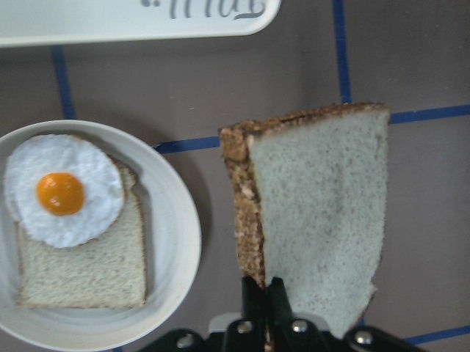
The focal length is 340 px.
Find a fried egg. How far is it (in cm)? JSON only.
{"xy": [64, 193], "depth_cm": 26.5}
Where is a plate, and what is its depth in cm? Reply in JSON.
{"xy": [62, 329], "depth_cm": 29.8}
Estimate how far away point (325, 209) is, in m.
0.167
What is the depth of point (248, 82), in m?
0.300
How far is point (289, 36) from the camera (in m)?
0.298
